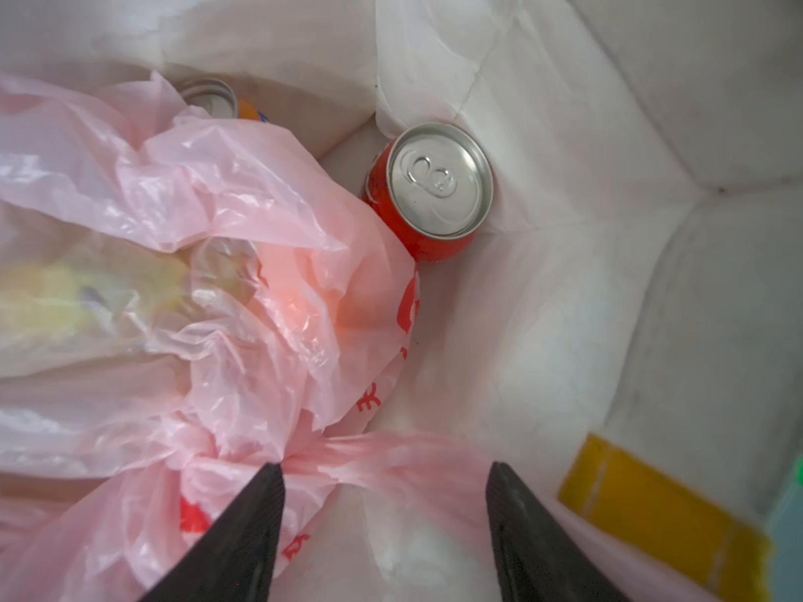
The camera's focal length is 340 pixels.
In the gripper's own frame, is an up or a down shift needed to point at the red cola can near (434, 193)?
You'd move up.

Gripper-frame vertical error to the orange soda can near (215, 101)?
It's 90 millimeters up in the gripper's frame.

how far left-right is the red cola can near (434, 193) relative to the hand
Close to 27 millimeters to the right.

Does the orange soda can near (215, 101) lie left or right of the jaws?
Left!

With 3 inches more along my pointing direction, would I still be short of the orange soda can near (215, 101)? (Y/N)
Y

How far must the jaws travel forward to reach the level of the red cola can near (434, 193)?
103 millimeters along the approach axis.

